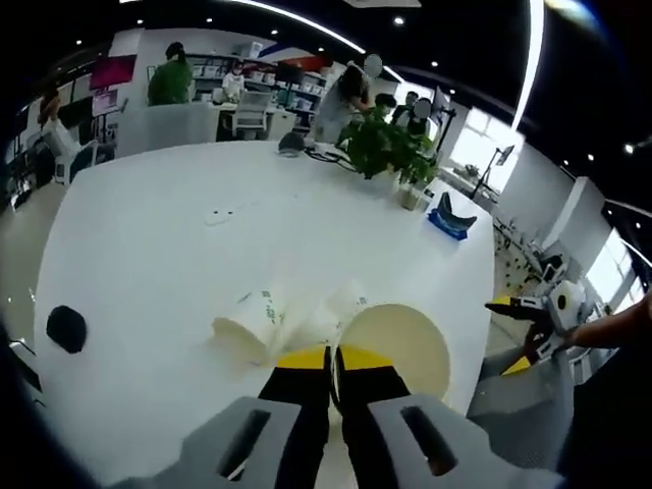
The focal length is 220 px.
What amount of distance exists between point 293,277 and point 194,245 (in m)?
0.191

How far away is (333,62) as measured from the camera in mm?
4392

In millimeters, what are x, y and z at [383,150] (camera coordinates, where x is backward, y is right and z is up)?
(-630, 168, 299)

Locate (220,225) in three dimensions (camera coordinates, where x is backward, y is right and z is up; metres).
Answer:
(-0.390, -0.220, 0.037)

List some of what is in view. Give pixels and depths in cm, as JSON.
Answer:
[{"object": "potted plant", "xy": [387, 148], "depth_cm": 62.7}, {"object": "white paper cup", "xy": [397, 346], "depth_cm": 11.5}]

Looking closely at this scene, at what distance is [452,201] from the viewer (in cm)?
121.9

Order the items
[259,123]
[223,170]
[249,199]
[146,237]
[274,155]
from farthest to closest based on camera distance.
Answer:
[259,123] → [274,155] → [223,170] → [249,199] → [146,237]

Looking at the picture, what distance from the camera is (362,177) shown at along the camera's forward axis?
2.959 feet

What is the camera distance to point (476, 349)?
1.050 feet

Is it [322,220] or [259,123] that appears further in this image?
[259,123]

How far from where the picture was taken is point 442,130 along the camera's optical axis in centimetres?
185.3

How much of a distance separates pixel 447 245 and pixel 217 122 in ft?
8.960

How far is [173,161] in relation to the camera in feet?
1.820

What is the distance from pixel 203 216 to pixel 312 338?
347mm

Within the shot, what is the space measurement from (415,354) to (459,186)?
354.1cm

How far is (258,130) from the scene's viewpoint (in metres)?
2.585

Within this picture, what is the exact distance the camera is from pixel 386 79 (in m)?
4.678

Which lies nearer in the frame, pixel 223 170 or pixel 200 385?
pixel 200 385
